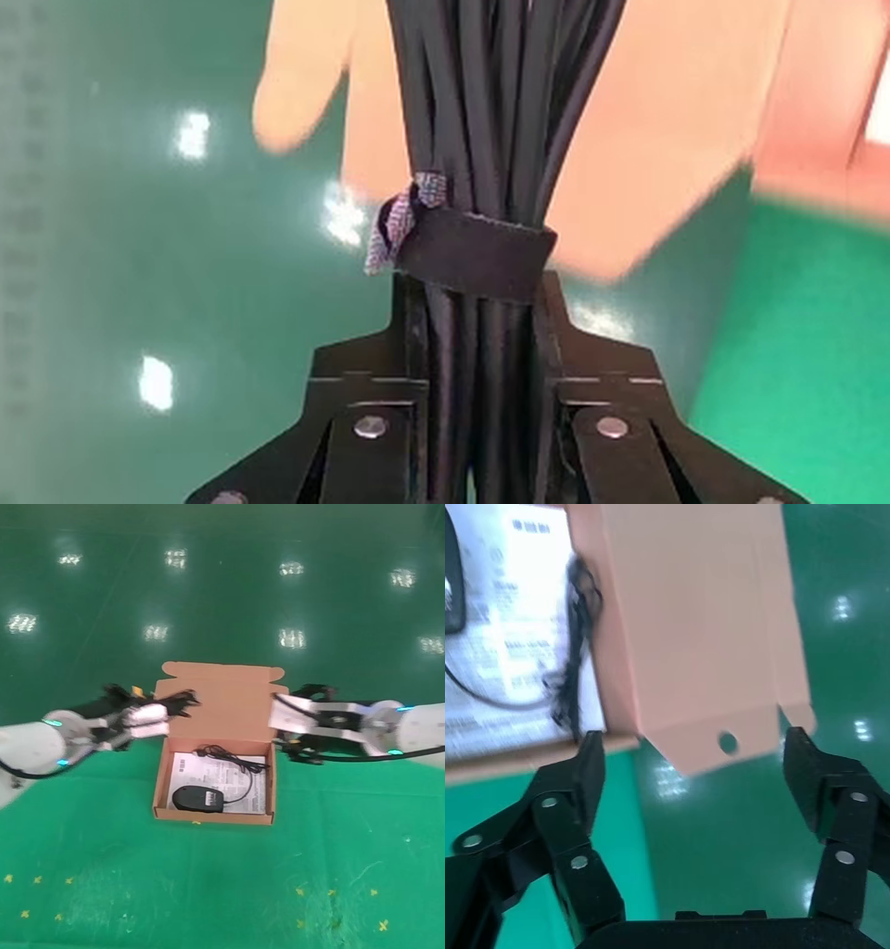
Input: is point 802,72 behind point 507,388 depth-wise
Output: yes
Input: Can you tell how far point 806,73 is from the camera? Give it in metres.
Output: Roughly 0.279 m.
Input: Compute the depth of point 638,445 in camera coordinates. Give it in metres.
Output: Looks like 0.118 m.
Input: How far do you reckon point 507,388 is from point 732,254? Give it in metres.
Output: Estimated: 0.194 m.
